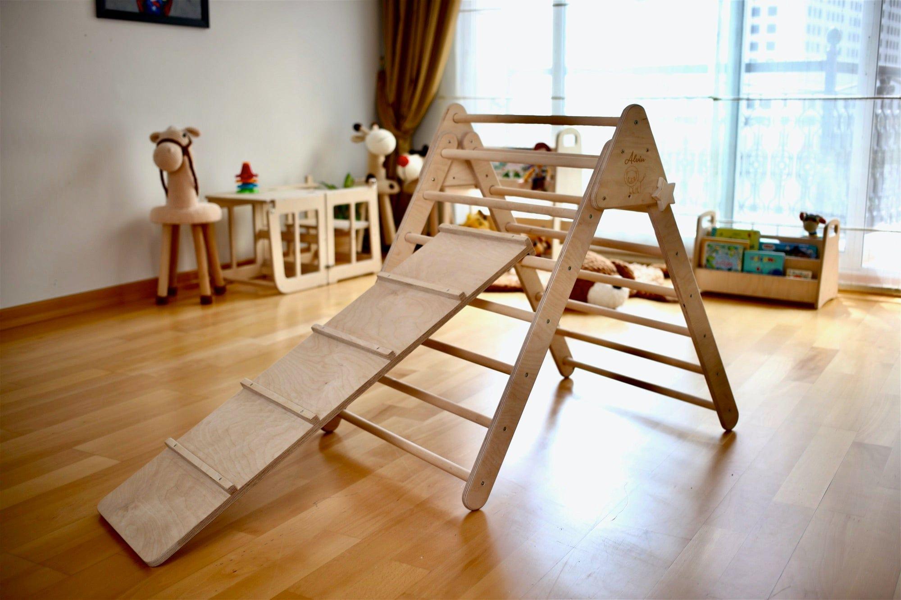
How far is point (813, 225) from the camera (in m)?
3.834
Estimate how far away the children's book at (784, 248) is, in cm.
388.5
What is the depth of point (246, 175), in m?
4.109
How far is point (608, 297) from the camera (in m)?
3.693
